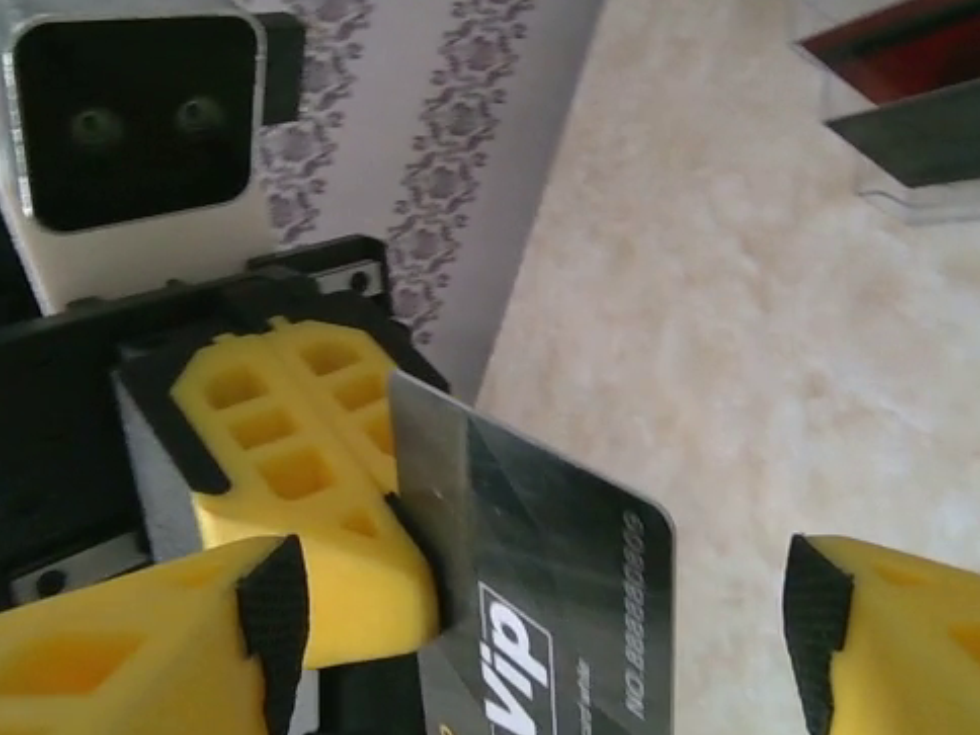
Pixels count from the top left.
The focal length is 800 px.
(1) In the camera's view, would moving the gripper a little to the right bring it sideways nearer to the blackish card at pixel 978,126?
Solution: yes
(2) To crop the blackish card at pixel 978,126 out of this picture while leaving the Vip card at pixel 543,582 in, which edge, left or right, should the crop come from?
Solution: right
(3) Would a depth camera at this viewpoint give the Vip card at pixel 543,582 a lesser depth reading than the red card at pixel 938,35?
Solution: yes
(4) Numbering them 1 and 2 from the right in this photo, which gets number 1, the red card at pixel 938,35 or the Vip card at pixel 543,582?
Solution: the red card
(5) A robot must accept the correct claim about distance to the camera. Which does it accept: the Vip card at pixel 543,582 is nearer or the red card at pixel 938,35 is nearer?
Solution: the Vip card is nearer
